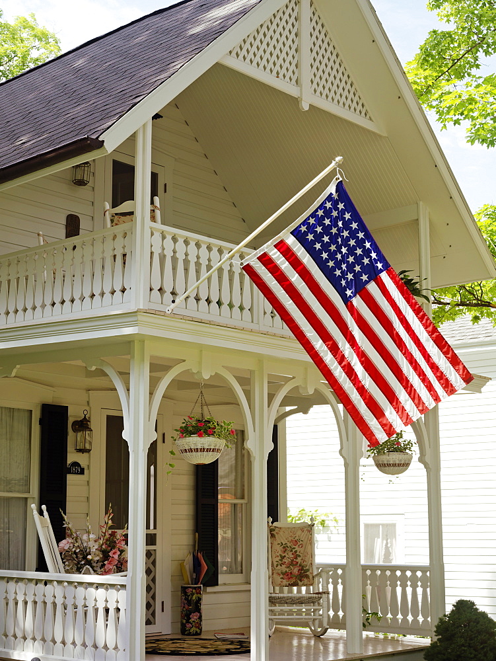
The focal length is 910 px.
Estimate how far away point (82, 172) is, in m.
10.70
